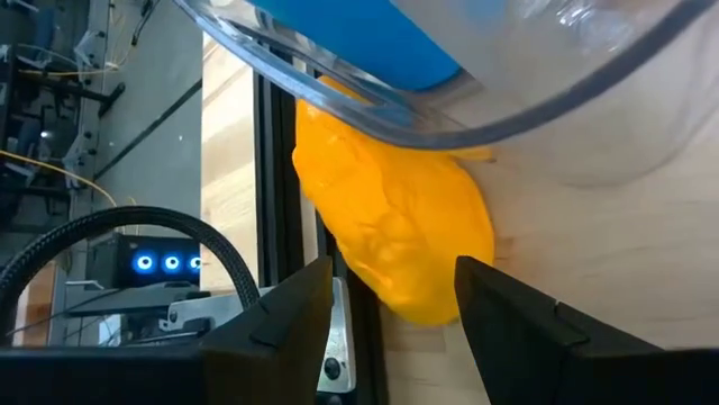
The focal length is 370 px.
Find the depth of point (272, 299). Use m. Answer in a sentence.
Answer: It's roughly 0.08 metres from the lens.
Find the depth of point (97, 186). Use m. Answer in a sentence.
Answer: It's roughly 4.45 metres from the lens.
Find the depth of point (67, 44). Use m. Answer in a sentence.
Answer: It's roughly 4.39 metres from the lens.
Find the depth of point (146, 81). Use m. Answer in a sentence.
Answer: It's roughly 3.70 metres from the lens.
